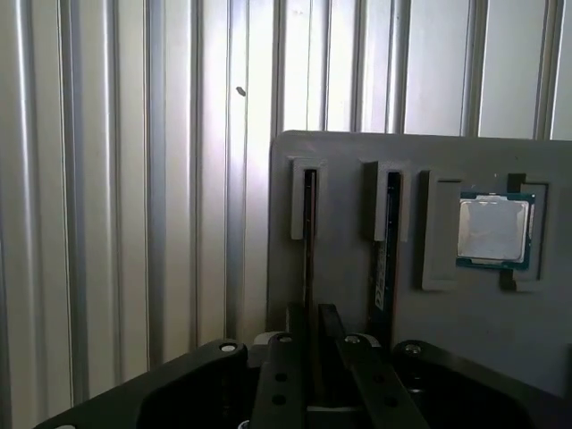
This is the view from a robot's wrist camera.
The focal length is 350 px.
the square silver processor chip at (x=495, y=221) z-depth: 6.6in.
the square silver processor chip at (x=495, y=221) measured width: 1.3in.
